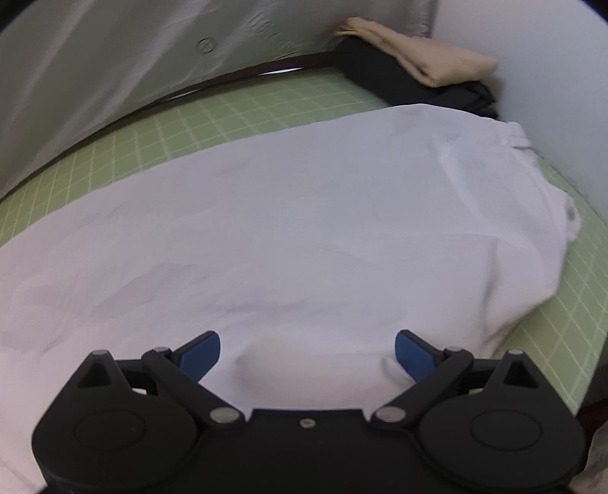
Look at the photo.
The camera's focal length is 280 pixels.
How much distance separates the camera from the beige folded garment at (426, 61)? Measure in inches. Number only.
12.8

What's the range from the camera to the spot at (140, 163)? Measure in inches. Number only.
11.8

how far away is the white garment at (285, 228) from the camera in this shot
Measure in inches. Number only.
8.7

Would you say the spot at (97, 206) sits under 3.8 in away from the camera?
No

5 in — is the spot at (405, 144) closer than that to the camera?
No

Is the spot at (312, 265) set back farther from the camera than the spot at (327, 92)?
No

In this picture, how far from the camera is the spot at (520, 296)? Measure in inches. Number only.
7.3

